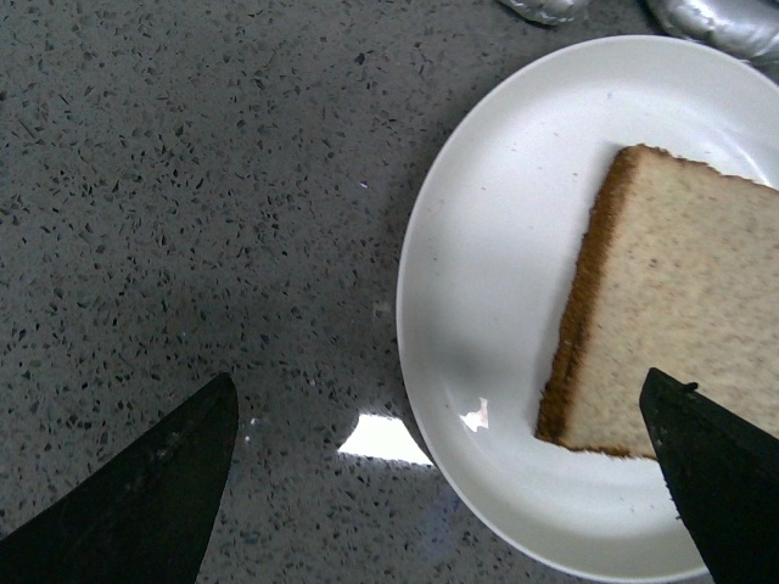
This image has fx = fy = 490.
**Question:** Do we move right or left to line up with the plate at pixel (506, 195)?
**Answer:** For the plate at pixel (506, 195), it's right.

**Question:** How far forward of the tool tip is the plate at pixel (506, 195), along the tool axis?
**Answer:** I'd say 8.8 cm.

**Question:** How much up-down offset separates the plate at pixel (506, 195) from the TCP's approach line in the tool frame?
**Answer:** That's 1.3 cm up, gripper frame.

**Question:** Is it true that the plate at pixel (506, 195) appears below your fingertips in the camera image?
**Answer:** No.

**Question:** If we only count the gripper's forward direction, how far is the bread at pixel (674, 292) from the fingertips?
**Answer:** 6.5 cm along the approach axis.

